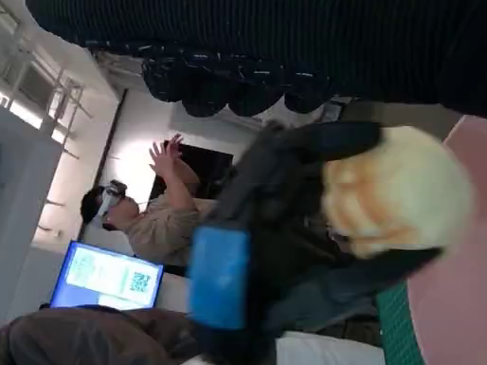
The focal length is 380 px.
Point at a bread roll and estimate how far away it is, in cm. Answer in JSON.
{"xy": [404, 194], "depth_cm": 14.8}
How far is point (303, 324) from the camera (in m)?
0.162
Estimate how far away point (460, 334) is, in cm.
23.2
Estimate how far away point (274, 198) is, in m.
0.174
